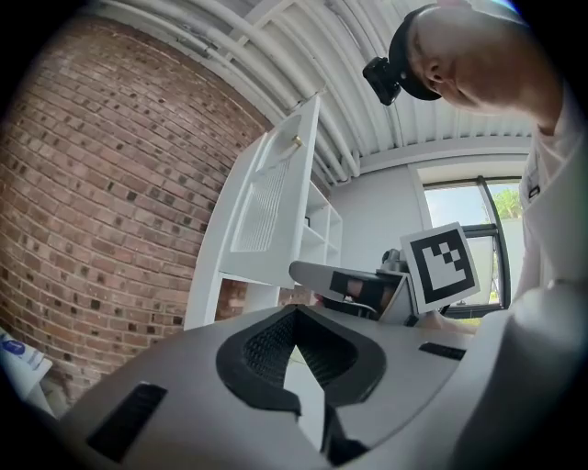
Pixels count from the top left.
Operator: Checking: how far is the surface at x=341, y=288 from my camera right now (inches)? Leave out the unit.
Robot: 5.1
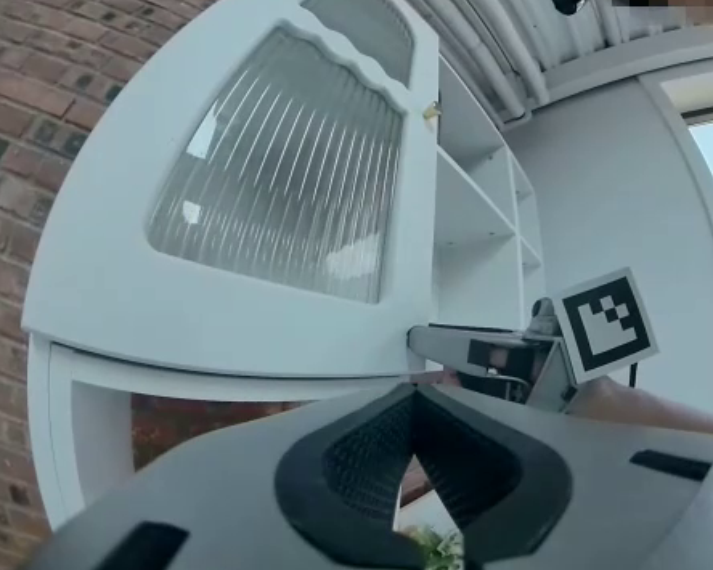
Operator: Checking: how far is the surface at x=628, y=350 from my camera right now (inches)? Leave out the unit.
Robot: 3.6
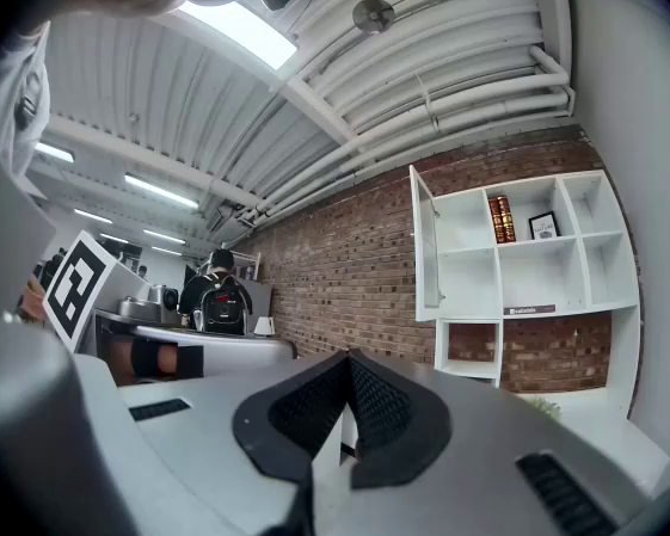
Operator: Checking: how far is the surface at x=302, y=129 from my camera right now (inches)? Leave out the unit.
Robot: 61.1
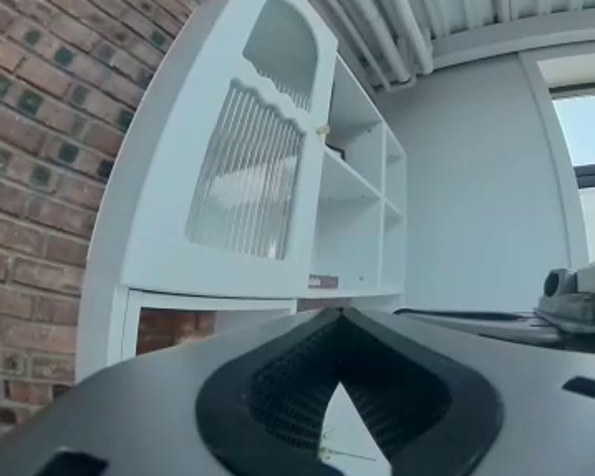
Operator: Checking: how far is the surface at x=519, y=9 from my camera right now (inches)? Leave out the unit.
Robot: 30.5
